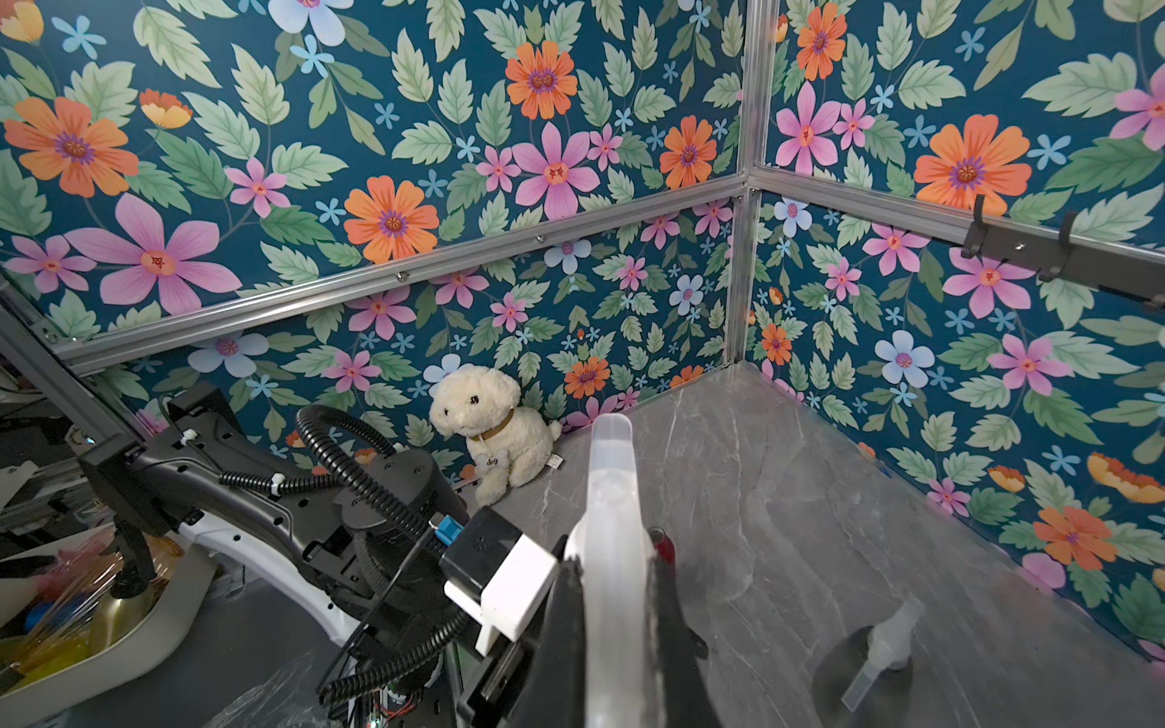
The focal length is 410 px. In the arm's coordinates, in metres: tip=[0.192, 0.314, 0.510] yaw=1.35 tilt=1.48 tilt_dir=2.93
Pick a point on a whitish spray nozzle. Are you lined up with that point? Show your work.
Whitish spray nozzle: at (892, 633)
Where the gripper would land if it went straight down: below the image
Error right in the image ≈ 0.218 m
Error up in the image ≈ 0.131 m
Image right, in the arm's axes = (cos(yaw), sin(yaw)) = (cos(1.35), sin(1.35)) = (0.219, 0.976)
Image up, in the arm's axes = (-sin(yaw), cos(yaw)) = (-0.976, 0.219)
Move = error right * image right + error up * image up = 0.218 * (0.219, 0.976) + 0.131 * (-0.976, 0.219) = (-0.080, 0.241) m
New position = tip + move = (0.192, 0.314) + (-0.080, 0.241) = (0.112, 0.555) m
Length of the move = sqrt((-0.080)^2 + 0.241^2) = 0.254 m
Lined up (within 0.02 m)? 0.254 >= 0.02, so no
